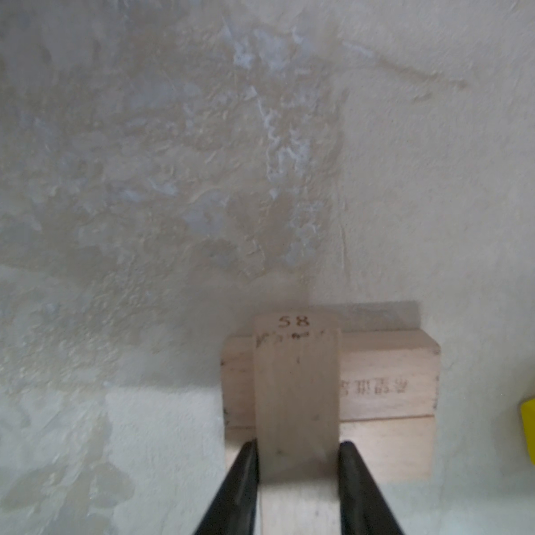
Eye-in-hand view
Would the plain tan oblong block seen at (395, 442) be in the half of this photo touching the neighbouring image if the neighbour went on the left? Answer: no
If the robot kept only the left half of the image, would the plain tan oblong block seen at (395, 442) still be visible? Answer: no
